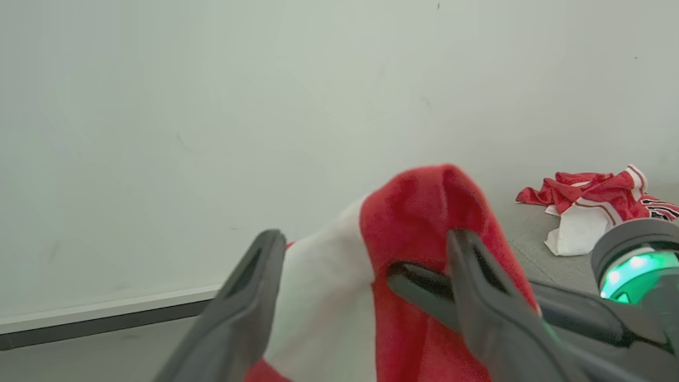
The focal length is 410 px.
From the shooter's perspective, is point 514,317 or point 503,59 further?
point 503,59

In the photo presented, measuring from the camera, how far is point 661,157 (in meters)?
1.140

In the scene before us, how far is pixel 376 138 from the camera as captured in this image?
75.6 cm

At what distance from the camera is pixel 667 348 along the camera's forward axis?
112mm

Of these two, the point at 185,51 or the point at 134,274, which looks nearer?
the point at 185,51

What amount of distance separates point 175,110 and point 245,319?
1.931 ft

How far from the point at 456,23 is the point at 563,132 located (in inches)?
16.91

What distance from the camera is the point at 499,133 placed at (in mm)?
860

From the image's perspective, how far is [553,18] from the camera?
75.8 centimetres

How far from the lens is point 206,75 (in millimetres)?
598

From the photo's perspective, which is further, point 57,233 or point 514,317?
point 57,233

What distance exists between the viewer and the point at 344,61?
661 millimetres

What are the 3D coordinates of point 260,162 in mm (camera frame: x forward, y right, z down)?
(697, -134, -49)

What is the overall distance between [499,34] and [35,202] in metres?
0.816

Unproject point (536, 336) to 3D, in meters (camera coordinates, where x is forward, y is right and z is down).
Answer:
(0.071, 0.036, 0.027)

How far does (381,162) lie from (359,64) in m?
0.197

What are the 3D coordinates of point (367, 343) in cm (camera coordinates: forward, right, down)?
(12.5, 0.9, 4.8)

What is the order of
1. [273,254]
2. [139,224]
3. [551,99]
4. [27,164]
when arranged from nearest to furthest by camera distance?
[273,254] < [27,164] < [139,224] < [551,99]

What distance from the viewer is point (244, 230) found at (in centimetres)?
75.0

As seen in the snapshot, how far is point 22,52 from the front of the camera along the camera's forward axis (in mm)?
507

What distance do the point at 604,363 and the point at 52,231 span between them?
0.735m

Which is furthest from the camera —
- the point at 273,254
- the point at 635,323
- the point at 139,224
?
the point at 139,224

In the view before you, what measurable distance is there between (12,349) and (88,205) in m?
0.322
